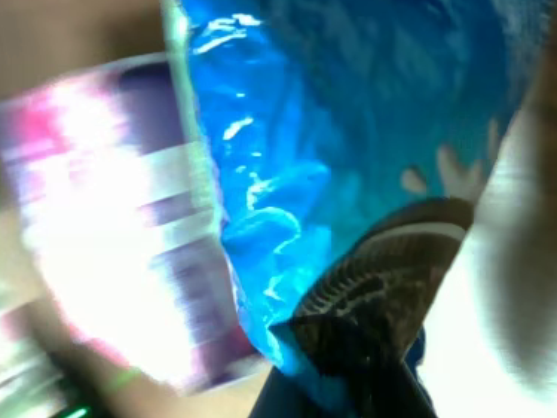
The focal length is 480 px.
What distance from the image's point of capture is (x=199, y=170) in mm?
168

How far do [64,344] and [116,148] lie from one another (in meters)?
0.434

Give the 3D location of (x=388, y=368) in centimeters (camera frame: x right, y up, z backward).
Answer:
(1.6, -2.3, -6.9)

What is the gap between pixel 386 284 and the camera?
0.244 feet

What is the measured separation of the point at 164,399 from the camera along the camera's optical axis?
38.2cm

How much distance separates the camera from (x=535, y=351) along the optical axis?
138 millimetres

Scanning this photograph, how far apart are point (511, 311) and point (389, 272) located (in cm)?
8.5

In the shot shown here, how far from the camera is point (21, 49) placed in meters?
0.320

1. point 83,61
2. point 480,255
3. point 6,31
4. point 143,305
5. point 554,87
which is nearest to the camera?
point 554,87

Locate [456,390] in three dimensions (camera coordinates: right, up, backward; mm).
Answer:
(63, -64, -167)

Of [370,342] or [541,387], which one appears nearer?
[370,342]

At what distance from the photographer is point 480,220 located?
13.5 centimetres

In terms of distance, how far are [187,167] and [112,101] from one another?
32 mm

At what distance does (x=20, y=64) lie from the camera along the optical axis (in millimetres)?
332

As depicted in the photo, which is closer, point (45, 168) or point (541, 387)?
point (541, 387)

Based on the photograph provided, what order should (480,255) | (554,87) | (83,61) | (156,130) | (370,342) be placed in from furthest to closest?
(83,61), (156,130), (480,255), (554,87), (370,342)

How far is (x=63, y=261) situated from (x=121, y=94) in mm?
83

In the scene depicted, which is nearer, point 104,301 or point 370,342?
point 370,342

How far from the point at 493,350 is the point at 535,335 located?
16 millimetres

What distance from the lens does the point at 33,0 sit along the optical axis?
11.13 inches

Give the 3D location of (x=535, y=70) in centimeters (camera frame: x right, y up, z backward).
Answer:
(6.1, 3.3, -10.7)

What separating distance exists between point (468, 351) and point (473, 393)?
0.017 metres

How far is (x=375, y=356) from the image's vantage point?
2.77 inches
